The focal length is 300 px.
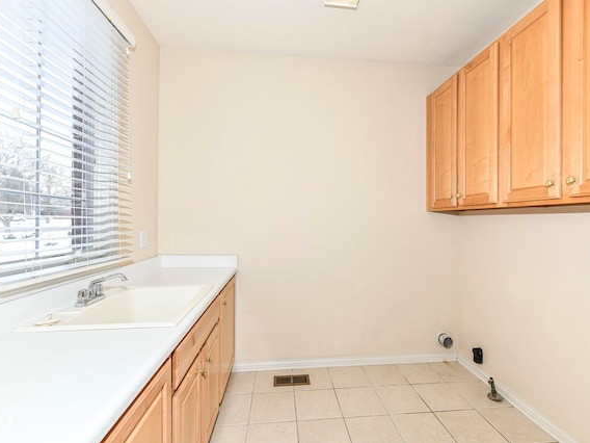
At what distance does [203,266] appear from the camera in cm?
246

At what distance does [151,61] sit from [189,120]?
48 cm

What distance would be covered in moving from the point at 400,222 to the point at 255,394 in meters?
1.81

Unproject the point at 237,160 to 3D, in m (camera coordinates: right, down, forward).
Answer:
(-0.48, -0.51, 2.49)

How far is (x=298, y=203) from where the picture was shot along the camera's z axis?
2.53m

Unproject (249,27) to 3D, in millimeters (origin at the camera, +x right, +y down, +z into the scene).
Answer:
(-327, -1409, 2162)

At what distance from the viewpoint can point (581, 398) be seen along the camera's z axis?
1.58 metres

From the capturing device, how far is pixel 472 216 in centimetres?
250

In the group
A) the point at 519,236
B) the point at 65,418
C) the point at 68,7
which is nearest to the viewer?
the point at 65,418

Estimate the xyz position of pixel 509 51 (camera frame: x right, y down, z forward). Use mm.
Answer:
(1214, -960, 1648)

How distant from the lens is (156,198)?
2.41 meters

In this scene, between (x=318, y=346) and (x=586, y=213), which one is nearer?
(x=586, y=213)

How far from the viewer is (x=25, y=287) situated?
3.92 ft

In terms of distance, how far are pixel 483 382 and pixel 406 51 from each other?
2718 millimetres

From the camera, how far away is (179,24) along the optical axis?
85.2 inches

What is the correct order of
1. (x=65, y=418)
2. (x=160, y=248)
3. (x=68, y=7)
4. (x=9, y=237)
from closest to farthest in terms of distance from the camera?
(x=65, y=418) → (x=9, y=237) → (x=68, y=7) → (x=160, y=248)

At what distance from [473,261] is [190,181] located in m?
2.46

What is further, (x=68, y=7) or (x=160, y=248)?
(x=160, y=248)

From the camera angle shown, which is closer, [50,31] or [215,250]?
[50,31]

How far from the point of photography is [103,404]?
0.65 meters

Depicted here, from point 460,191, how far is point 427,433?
62.3 inches

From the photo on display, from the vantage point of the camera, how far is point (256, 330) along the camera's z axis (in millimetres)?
2520

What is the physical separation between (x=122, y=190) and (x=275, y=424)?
5.76 feet
